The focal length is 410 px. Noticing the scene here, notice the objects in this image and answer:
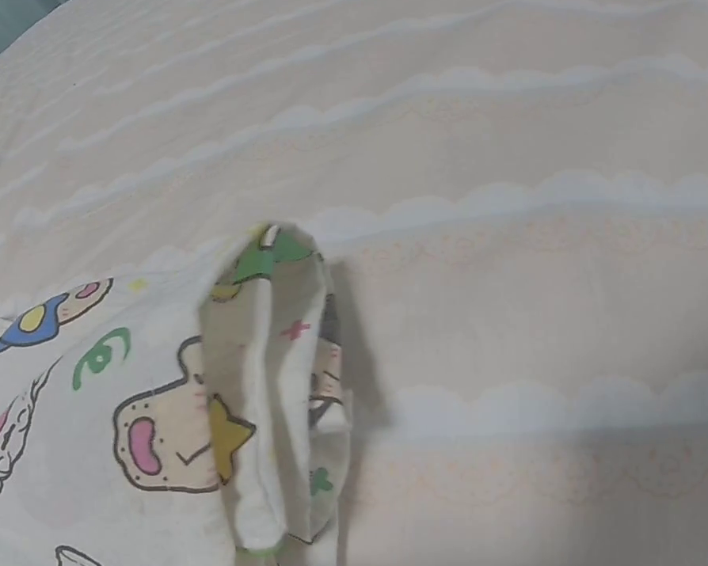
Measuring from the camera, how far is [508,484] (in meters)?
0.103

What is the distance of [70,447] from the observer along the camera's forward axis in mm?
76

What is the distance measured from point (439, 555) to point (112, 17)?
2.453 ft

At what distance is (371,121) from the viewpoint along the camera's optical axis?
197 mm

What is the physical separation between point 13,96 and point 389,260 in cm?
69.2

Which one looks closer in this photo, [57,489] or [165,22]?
[57,489]

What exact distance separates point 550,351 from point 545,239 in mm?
41

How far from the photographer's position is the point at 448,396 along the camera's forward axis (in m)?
0.120

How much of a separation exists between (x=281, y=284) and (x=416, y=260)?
62 mm

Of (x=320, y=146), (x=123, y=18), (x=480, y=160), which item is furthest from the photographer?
(x=123, y=18)

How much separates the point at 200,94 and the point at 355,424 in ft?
0.794

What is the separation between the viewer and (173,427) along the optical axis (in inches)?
2.92

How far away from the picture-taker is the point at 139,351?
79 millimetres

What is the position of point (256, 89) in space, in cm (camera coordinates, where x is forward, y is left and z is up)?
(24.2, 5.2, 11.9)

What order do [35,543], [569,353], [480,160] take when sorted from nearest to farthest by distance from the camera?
[35,543]
[569,353]
[480,160]

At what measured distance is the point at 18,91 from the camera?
49.8 cm

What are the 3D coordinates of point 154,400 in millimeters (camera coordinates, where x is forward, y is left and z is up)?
(75, 41, -23)

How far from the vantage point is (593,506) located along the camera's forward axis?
0.096 metres

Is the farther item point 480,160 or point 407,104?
point 407,104

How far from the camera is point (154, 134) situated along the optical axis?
0.815 feet

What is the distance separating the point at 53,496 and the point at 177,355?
5.4cm

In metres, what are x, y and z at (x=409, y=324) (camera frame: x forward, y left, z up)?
(0.136, -0.018, -0.013)

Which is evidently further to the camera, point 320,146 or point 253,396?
point 320,146
